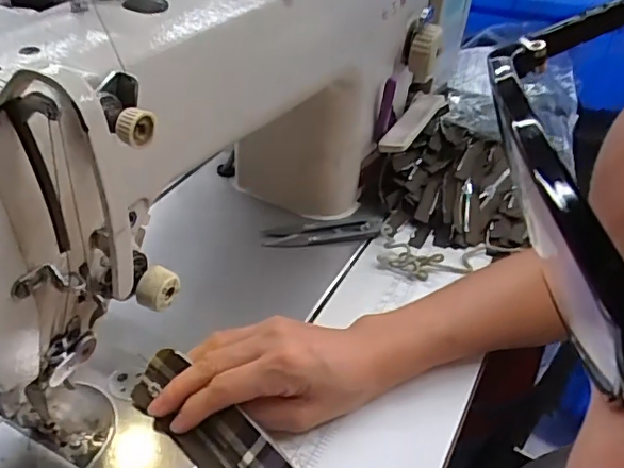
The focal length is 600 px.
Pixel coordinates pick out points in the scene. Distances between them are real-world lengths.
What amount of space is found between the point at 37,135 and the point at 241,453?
209mm

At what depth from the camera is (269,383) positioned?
13.28 inches

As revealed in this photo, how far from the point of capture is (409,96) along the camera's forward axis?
59.3 centimetres

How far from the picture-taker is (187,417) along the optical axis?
34.8 centimetres

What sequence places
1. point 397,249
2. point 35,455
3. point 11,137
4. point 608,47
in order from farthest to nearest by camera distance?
1. point 608,47
2. point 397,249
3. point 35,455
4. point 11,137

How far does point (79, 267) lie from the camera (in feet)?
0.865

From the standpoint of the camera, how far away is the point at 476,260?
0.507 m

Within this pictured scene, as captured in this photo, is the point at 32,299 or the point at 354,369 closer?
the point at 32,299

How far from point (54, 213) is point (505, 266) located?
30.9 cm

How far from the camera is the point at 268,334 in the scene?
13.97 inches

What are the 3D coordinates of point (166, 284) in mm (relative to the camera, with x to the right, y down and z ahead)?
(-66, 23, 276)

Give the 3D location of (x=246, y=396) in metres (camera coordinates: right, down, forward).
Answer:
(-0.037, 0.092, 0.341)

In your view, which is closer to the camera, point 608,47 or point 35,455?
point 35,455

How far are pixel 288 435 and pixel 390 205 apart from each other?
25.0 cm

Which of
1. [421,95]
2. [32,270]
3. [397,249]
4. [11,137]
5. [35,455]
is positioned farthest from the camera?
[421,95]

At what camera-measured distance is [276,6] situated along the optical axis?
0.334 meters

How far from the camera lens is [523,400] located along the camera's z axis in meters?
0.682

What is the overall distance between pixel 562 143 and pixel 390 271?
0.262 metres

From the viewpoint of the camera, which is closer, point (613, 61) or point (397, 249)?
point (397, 249)

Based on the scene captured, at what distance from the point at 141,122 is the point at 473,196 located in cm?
38.6

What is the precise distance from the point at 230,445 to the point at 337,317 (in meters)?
0.136

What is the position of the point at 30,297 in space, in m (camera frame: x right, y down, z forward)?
(-0.112, 0.025, 0.239)

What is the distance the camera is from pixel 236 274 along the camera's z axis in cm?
50.3
